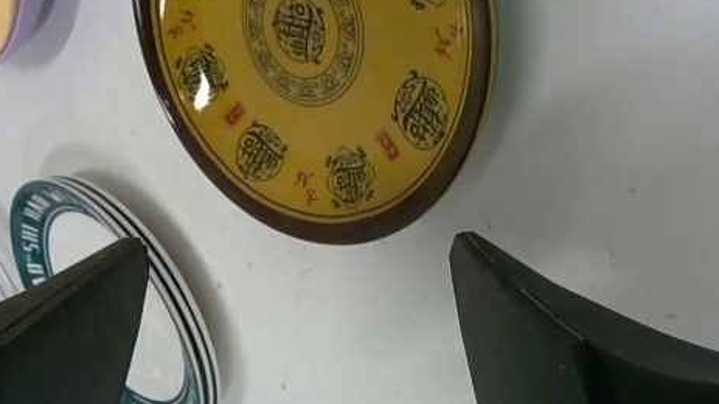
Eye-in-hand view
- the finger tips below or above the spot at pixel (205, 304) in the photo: above
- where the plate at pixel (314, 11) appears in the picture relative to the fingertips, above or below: above
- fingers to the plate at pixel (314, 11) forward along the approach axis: 0.090 metres
